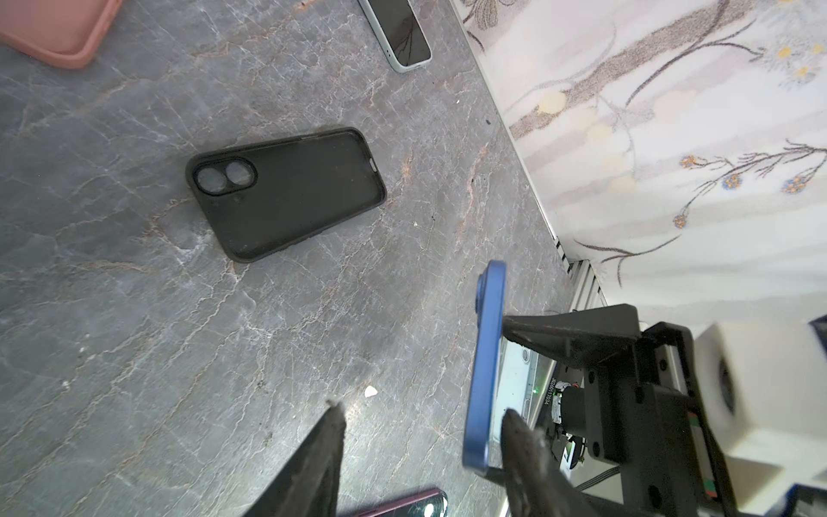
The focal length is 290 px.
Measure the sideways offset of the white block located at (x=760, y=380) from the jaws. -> Right 3.7 in.
